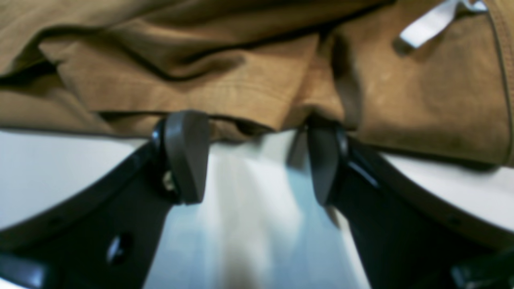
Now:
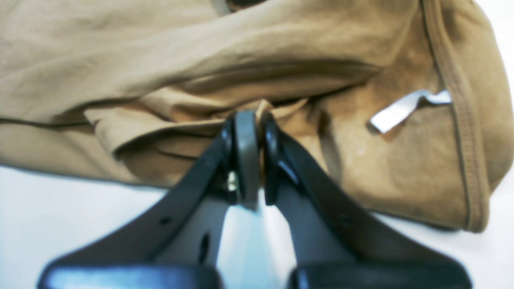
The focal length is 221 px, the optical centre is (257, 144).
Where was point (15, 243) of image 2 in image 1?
[3, 207]
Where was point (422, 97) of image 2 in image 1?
[460, 3]
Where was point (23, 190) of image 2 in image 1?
[8, 152]
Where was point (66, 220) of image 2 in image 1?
[54, 180]
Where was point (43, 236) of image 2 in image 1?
[30, 199]
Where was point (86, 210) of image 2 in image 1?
[74, 170]
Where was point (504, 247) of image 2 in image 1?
out of view
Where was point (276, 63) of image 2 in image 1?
out of view
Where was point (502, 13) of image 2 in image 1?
out of view
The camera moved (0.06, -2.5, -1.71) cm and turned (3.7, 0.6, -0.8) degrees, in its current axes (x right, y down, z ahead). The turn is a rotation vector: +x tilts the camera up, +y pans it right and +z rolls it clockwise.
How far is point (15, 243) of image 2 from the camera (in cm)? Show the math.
Match in image 1: (3, 207)
Lens distortion: too large to triangulate
Estimated depth ≈ 17.8 cm
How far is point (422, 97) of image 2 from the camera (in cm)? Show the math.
Match in image 1: (460, 3)
Lens distortion: small
Corrected for the turn = (460, 3) rotated by (-3.7, -0.6, 0.8) degrees = (450, 26)
Shift in y = 26 − 97 = -71 px
Pixels from centre = 26 − 144 = -118 px
Depth = (focal length × move down − pixels from centre × move ahead) / shift = (221 × (-2.5) − (-118) × (-1.71)) / (-71) = (-552.5 − 201.78) / (-71) = -754.28 / (-71) = 10.6 cm
